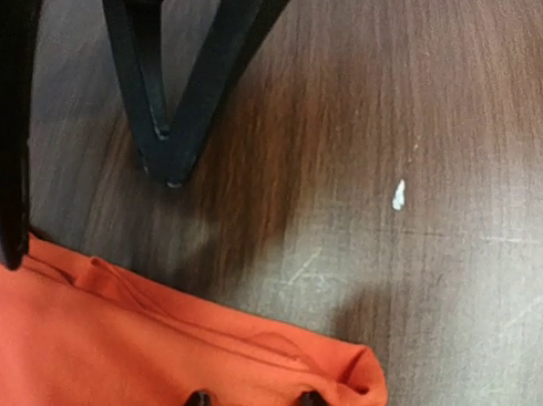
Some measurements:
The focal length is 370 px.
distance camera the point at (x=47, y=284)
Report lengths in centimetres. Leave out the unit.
10.5
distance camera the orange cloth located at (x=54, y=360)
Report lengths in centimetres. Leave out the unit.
9.5
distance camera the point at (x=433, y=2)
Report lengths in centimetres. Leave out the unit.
13.1
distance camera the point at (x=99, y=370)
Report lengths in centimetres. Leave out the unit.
9.3
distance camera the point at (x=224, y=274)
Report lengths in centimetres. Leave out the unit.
11.6
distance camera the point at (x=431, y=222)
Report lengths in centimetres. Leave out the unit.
10.7
